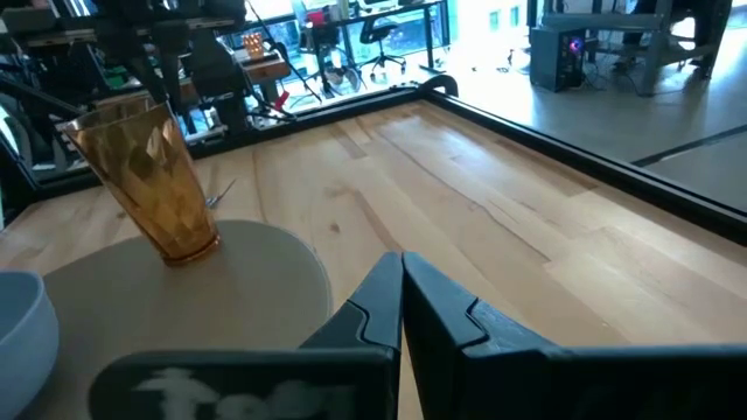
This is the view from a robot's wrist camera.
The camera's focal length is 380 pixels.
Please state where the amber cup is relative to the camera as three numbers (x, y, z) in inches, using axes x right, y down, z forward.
-8.0, -2.3, 12.2
